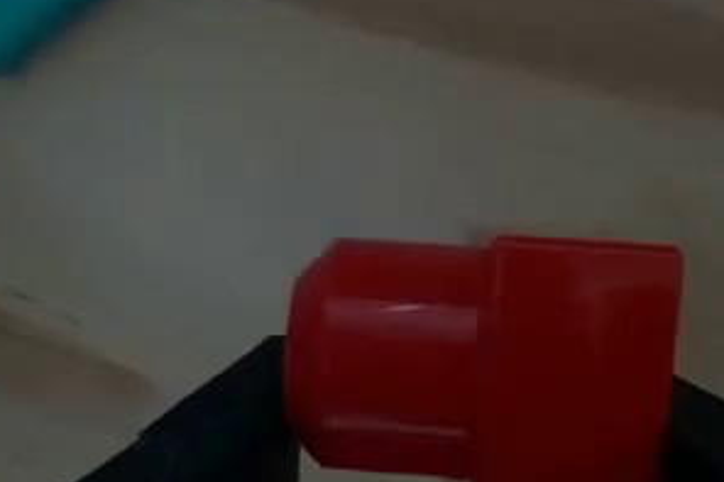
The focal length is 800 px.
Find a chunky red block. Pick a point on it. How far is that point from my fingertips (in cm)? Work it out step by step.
Where the fingertips would meet: pixel (443, 366), depth ≈ 10.9 cm
Chunky red block: pixel (483, 360), depth ≈ 7.9 cm
Forward = object depth - fingertip depth = 7.9 - 10.9 = -3.0 cm
Right of the fingertips ≈ 0.1 cm
Down from the fingertips ≈ -0.6 cm
Total distance = √(forward² + right² + down²) = √((-3.0)² + 0.1² + (-0.6)²) = 3.1 cm
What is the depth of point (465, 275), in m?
0.083
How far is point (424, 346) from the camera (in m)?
0.081
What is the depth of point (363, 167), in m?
0.212
